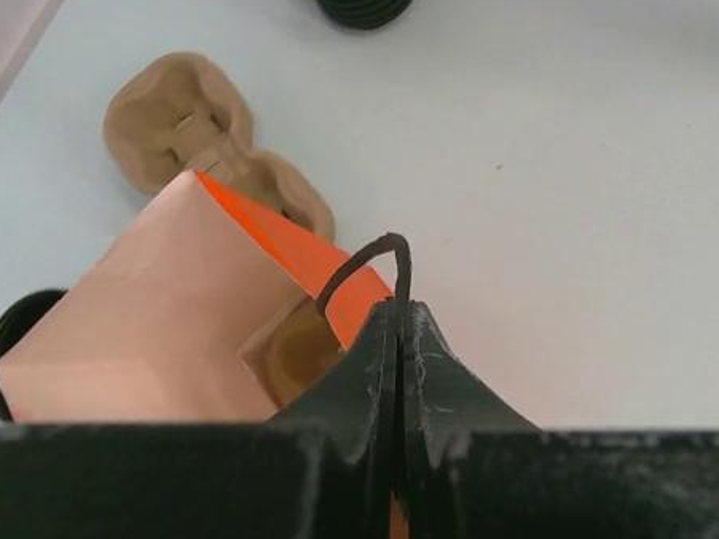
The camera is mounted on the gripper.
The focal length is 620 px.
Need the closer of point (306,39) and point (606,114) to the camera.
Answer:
point (606,114)
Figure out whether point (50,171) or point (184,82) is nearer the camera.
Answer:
point (184,82)
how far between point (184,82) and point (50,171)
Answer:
~0.174 m
